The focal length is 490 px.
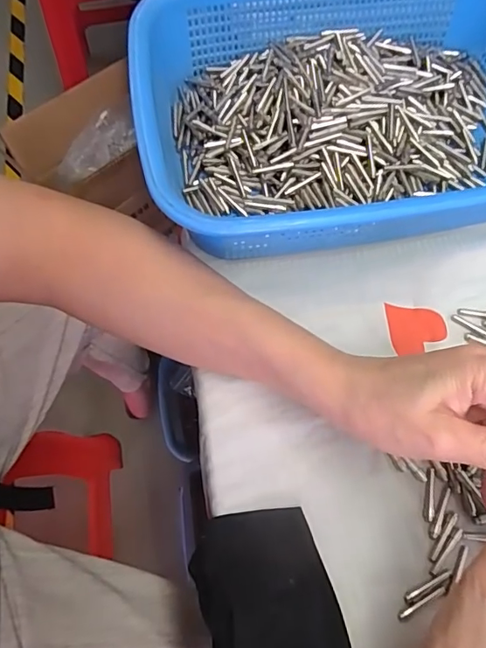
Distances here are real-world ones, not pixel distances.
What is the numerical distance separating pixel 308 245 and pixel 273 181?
0.057 metres

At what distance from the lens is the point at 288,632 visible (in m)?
0.254

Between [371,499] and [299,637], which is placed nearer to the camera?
[299,637]

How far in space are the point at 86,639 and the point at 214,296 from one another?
0.378 m

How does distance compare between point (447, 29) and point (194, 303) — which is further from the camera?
point (447, 29)

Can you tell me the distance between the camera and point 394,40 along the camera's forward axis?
392 millimetres

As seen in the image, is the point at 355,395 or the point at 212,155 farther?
the point at 212,155

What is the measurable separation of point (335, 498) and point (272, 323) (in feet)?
0.356

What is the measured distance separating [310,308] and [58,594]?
377 mm

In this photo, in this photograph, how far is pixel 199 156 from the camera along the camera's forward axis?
35.9 centimetres

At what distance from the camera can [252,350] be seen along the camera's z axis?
0.873ft

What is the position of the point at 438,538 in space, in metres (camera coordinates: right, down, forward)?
(0.110, 0.120, 0.274)

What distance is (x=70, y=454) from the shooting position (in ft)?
2.660

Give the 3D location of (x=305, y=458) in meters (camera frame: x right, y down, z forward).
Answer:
(0.038, 0.080, 0.292)

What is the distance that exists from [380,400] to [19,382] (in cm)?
45.6

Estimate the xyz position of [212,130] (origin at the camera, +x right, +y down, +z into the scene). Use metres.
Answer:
(-0.022, -0.142, 0.360)

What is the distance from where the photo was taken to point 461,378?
0.222m

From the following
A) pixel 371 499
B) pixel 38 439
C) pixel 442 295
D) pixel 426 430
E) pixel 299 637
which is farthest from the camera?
pixel 38 439

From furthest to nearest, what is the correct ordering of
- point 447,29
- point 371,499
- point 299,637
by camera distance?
point 447,29 → point 371,499 → point 299,637

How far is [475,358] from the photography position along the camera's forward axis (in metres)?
0.222

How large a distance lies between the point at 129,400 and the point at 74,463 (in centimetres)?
19.6

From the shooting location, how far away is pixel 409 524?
27.7cm

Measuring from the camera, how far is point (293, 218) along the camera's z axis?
271 millimetres
